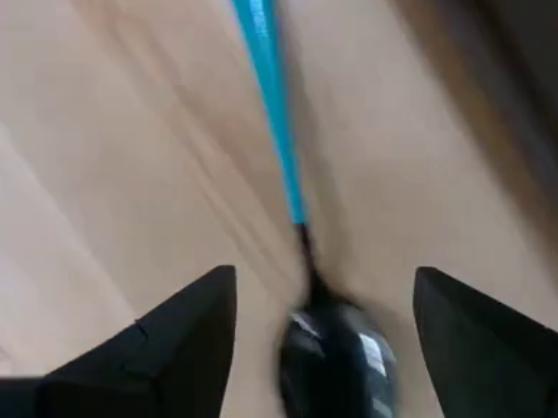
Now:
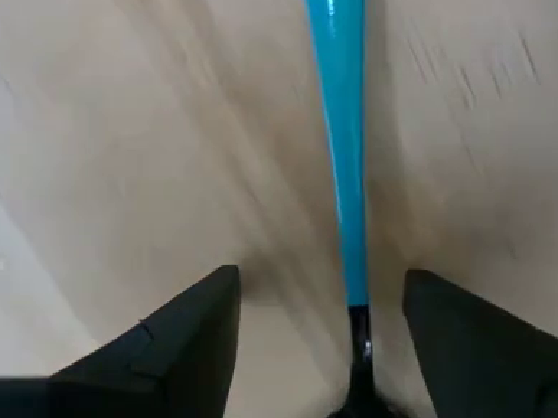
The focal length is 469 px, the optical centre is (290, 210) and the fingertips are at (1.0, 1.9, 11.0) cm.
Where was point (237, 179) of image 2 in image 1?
[196, 158]
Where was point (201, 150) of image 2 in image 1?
[169, 141]
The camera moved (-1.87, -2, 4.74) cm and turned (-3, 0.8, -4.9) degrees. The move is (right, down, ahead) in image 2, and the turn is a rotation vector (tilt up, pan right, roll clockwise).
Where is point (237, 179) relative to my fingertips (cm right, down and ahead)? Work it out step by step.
Match in image 1: (196, 158)
Lens distortion: small
Without the rotation = (196, 158) rotated by (3, -0.8, 4.9) degrees = (194, 125)
Parallax in y = 125 - 179 = -54 px
Pixels from centre = 125 - 210 = -85 px
Depth = (focal length × move down - pixels from centre × move ahead) / parallax = (469 × (-2) - (-85) × 4.74) / (-54) = (-938 - (-402.9)) / (-54) = -535.1 / (-54) = 9.9 cm
Right of the camera = (x - centre x) × depth / focal length = (237 - 290) × 9.9 / 469 = -1.1 cm
Down from the camera = (y - centre y) × depth / focal length = (179 - 210) × 9.9 / 469 = -0.7 cm
Offset = (right, down, depth) - fingertips = (-1.1, -0.7, 9.9) - (1.0, 1.9, 11.0) = (-2.1, -2.6, -1.1) cm
Is that point where the fingertips would close? no
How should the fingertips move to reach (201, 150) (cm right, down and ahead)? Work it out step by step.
Match in image 1: (169, 141)
Lens distortion: small
Without the rotation = (169, 141) rotated by (3, -0.8, 4.9) degrees = (168, 105)
Parallax in y = 105 - 150 = -45 px
Pixels from centre = 105 - 210 = -105 px
Depth = (focal length × move down - pixels from centre × move ahead) / parallax = (469 × (-2) - (-105) × 4.74) / (-45) = (-938 - (-497.7)) / (-45) = -440.3 / (-45) = 9.8 cm
Right of the camera = (x - centre x) × depth / focal length = (201 - 290) × 9.8 / 469 = -1.9 cm
Down from the camera = (y - centre y) × depth / focal length = (150 - 210) × 9.8 / 469 = -1.3 cm
Offset = (right, down, depth) - fingertips = (-1.9, -1.3, 9.8) - (1.0, 1.9, 11.0) = (-2.9, -3.2, -1.2) cm
Is that point where the fingertips would close? no
